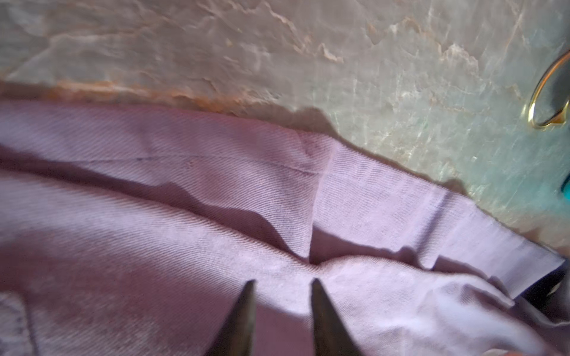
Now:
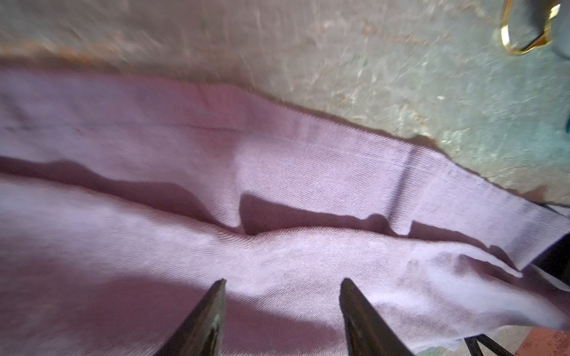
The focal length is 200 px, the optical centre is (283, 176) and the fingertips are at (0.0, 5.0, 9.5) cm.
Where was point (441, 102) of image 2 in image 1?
[474, 161]
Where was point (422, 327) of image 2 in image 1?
[428, 348]
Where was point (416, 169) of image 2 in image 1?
[450, 212]
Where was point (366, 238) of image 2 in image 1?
[398, 268]
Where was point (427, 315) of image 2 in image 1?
[432, 337]
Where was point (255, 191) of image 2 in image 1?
[316, 222]
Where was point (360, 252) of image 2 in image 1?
[390, 280]
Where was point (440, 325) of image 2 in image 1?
[441, 346]
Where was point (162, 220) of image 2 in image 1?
[247, 244]
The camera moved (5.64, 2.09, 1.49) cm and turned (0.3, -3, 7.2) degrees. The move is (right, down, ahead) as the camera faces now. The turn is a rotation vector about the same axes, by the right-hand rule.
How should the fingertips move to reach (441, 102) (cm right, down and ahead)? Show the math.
Match in image 1: (474, 161)
Lens distortion: small
With the camera's turn undone = (474, 161) rotated by (-0.3, 3, -7.2) degrees = (491, 136)
Disparity in x = 491 - 441 = 50 px
Pixels from centre = 491 - 283 = 208 px
Depth = (focal length × move right - pixels from centre × move ahead) / disparity = (200 × 5.64 - 208 × 1.49) / 50 = (1128 - 309.92) / 50 = 818.08 / 50 = 16.4 cm
Right of the camera ≈ 13.0 cm
Down from the camera ≈ -5.7 cm
From the fingertips = (right, down, depth) - fingertips = (13.0, -5.7, 16.4) - (0.0, 5.0, 9.5) = (13.0, -10.7, 6.9) cm
If I closed now, would that point be between the fingertips? no
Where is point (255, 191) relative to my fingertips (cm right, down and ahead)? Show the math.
Match in image 1: (316, 222)
Lens distortion: small
With the camera's turn undone = (316, 222) rotated by (-0.3, 3, -7.2) degrees = (333, 218)
Disparity in x = 333 - 255 = 78 px
Pixels from centre = 333 - 283 = 50 px
Depth = (focal length × move right - pixels from centre × move ahead) / disparity = (200 × 5.64 - 50 × 1.49) / 78 = (1128 - 74.5) / 78 = 1053.5 / 78 = 13.5 cm
Right of the camera = (x - centre x) × depth / focal length = (255 - 283) × 13.5 / 200 = -1.9 cm
Down from the camera = (y - centre y) × depth / focal length = (191 - 176) × 13.5 / 200 = 1.0 cm
From the fingertips = (right, down, depth) - fingertips = (-1.9, 1.0, 13.5) - (0.0, 5.0, 9.5) = (-1.9, -4.0, 4.0) cm
If I closed now, would that point be between the fingertips? no
